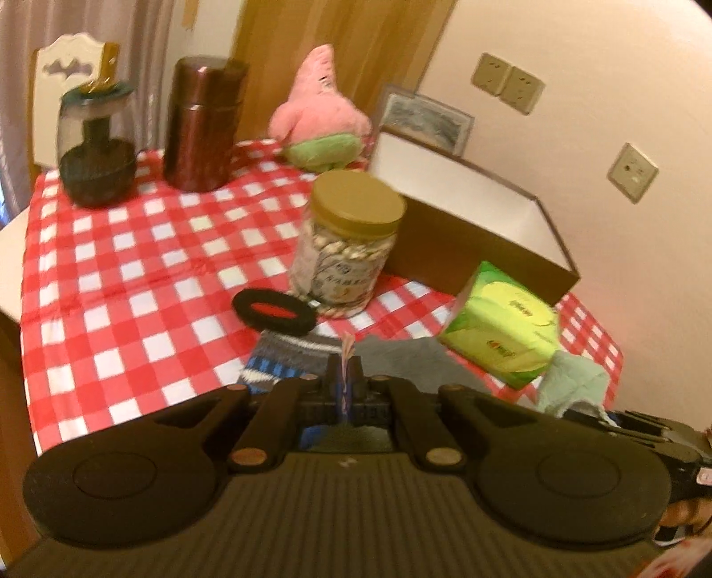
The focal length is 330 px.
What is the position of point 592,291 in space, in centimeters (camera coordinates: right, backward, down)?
(51.5, -55.4, 2.0)

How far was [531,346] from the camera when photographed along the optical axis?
32.3cm

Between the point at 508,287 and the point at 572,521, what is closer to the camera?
the point at 572,521

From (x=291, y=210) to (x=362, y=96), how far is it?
40.2cm

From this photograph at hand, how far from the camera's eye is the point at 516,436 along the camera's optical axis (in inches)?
2.43

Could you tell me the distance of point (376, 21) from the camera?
53.7 cm

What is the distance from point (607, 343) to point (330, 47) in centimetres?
80.4

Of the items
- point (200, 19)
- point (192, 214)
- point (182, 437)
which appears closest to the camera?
point (182, 437)

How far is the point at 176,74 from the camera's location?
1.102 ft

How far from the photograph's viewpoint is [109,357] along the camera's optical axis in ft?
0.81

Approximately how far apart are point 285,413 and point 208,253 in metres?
0.34

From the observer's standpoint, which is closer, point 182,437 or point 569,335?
point 182,437

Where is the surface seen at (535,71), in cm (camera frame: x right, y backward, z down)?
(40.1, -51.4, -44.6)

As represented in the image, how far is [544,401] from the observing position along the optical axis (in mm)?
239

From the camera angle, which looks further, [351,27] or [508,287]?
[351,27]

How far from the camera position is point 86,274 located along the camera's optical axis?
0.952 ft

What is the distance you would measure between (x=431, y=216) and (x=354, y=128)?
279mm

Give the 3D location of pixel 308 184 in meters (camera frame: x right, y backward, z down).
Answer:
(-0.066, -0.546, -0.165)

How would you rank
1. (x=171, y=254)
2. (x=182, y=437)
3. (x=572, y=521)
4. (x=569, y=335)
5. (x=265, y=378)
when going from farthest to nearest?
(x=569, y=335) > (x=171, y=254) > (x=265, y=378) > (x=182, y=437) > (x=572, y=521)

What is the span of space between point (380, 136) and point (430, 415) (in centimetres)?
55.0

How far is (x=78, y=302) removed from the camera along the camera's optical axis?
0.869 ft

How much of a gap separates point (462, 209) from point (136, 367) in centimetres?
60.1

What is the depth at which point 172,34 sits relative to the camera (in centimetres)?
80.3
